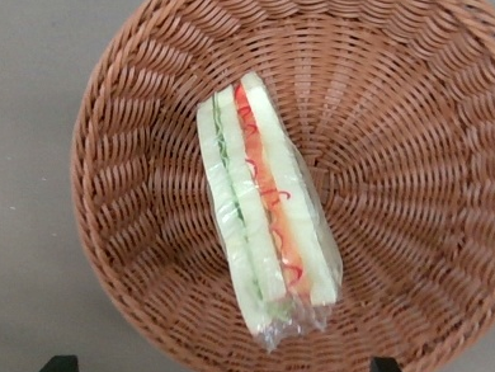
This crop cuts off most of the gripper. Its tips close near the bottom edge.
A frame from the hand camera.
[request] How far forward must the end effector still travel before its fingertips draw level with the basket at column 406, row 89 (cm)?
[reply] Estimated 17.2 centimeters.
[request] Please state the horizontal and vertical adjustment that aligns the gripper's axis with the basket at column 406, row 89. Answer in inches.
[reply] The gripper should go 4.1 inches right and 4.0 inches up.
